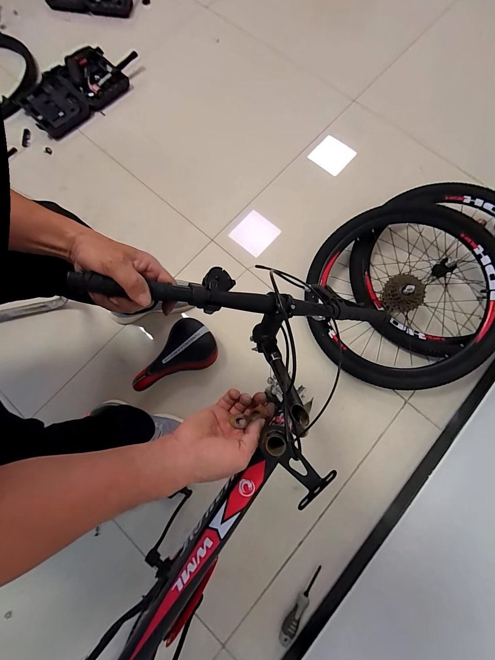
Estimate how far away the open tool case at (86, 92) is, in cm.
111.1
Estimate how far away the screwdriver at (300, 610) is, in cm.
69.9
